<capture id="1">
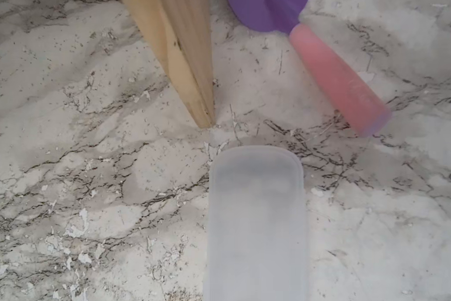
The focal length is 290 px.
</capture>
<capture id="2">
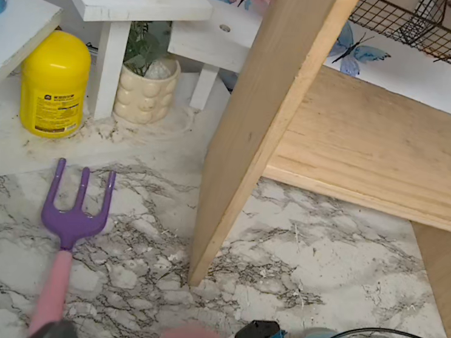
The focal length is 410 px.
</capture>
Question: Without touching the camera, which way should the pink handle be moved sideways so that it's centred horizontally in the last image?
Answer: Right

